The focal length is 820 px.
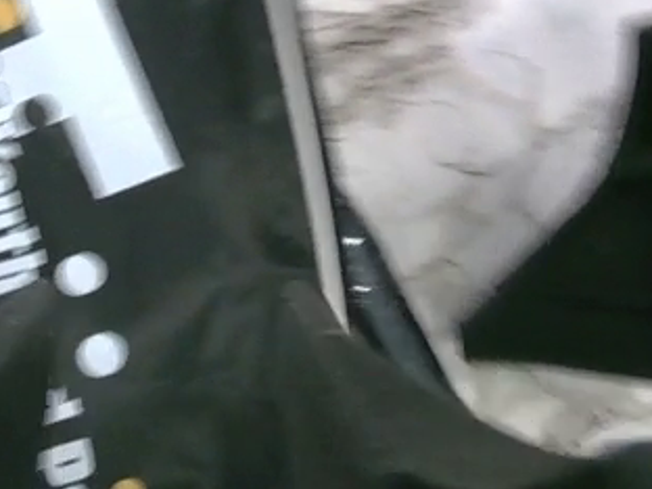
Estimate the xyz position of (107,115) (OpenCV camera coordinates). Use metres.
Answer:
(-0.067, -0.039, 0.243)

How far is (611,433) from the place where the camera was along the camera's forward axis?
0.339 m

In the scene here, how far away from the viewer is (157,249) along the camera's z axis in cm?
24.1

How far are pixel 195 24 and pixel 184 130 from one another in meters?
0.035

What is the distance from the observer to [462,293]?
0.324m

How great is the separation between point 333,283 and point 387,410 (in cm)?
16.5

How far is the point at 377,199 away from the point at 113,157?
0.367 feet

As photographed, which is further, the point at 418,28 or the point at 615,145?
the point at 418,28

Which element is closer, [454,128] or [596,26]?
[454,128]

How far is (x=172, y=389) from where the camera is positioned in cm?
23.3

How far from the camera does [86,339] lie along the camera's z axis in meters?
0.227

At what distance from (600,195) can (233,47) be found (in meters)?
0.118

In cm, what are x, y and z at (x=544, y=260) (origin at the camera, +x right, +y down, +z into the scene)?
(6.5, 0.4, 26.1)

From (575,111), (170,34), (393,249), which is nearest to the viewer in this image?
(170,34)

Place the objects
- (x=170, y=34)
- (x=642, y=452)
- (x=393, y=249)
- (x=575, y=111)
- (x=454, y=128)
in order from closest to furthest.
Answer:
(x=642, y=452) → (x=170, y=34) → (x=393, y=249) → (x=454, y=128) → (x=575, y=111)

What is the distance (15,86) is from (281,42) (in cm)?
8.5

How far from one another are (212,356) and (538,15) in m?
0.226

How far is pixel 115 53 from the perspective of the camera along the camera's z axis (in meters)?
0.247

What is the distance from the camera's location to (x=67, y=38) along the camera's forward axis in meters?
0.243

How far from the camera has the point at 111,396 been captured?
0.226 m

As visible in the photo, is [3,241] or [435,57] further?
[435,57]

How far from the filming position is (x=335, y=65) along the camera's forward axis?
1.055 feet

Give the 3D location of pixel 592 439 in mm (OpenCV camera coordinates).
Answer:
(100, 74, 334)
